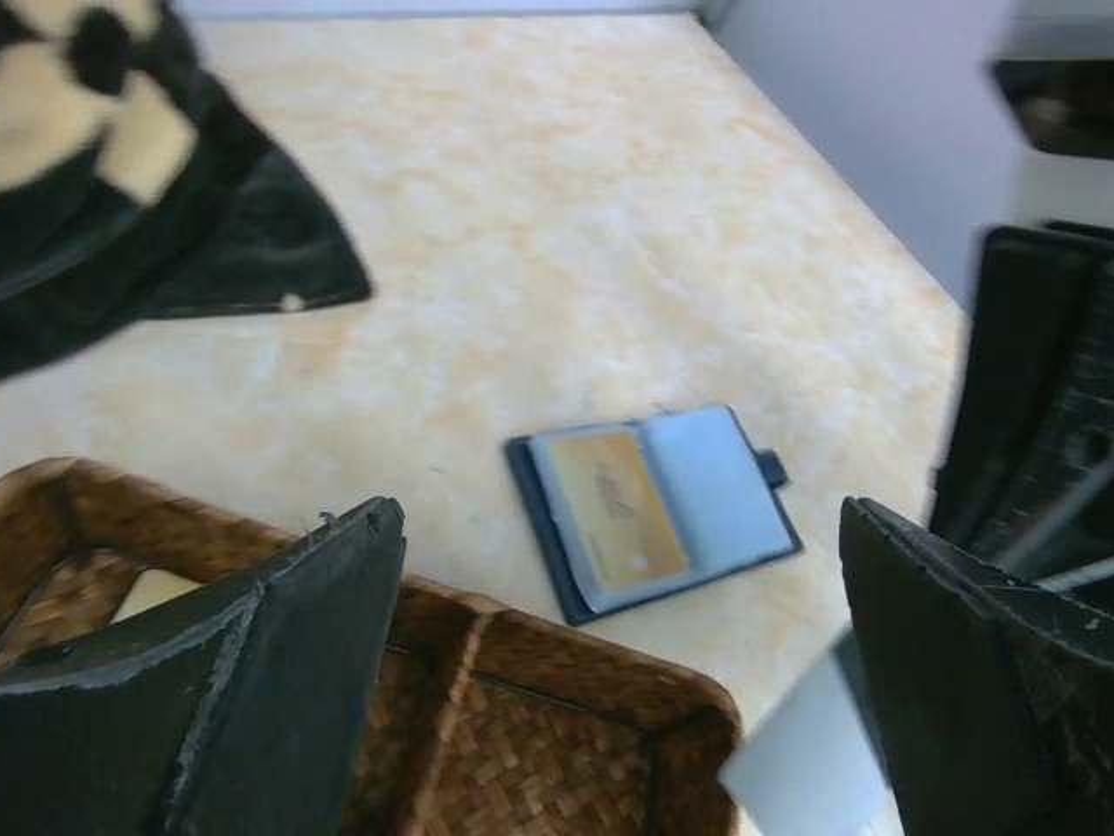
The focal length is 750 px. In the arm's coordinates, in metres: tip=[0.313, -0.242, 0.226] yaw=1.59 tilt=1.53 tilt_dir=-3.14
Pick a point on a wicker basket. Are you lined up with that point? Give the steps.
Wicker basket: pixel (542, 732)
Going straight down, the gripper lands at: (470, 703)
Error right in the picture ≈ 0.048 m
Error up in the picture ≈ 0.016 m (as if seen from straight overhead; perspective puts the point's pixel below the landing spot)
Picture right, in the arm's axes = (cos(yaw), sin(yaw)) = (cos(1.59), sin(1.59)) = (-0.019, 1.000)
Picture up, in the arm's axes = (-sin(yaw), cos(yaw)) = (-1.000, -0.019)
Move = error right · picture right + error up · picture up = 0.048 · (-0.019, 1.000) + 0.016 · (-1.000, -0.019) = (-0.017, 0.048) m
Goal = tip + move = (0.313, -0.242) + (-0.017, 0.048) = (0.296, -0.194) m
Length of the move = √((-0.017)² + 0.048²) = 0.051 m
Lined up (within 0.02 m)? 0.051 ≥ 0.02, so no
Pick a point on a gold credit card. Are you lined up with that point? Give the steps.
Gold credit card: pixel (634, 549)
Going straight down, the gripper lands at: (470, 703)
Error right in the picture ≈ 0.088 m
Error up in the picture ≈ 0.107 m
Picture right, in the arm's axes = (cos(yaw), sin(yaw)) = (cos(1.59), sin(1.59)) = (-0.019, 1.000)
Picture up, in the arm's axes = (-sin(yaw), cos(yaw)) = (-1.000, -0.019)
Move = error right · picture right + error up · picture up = 0.088 · (-0.019, 1.000) + 0.107 · (-1.000, -0.019) = (-0.109, 0.086) m
Goal = tip + move = (0.313, -0.242) + (-0.109, 0.086) = (0.204, -0.156) m
Length of the move = √((-0.109)² + 0.086²) = 0.139 m
Lined up (within 0.02 m)? 0.139 ≥ 0.02, so no
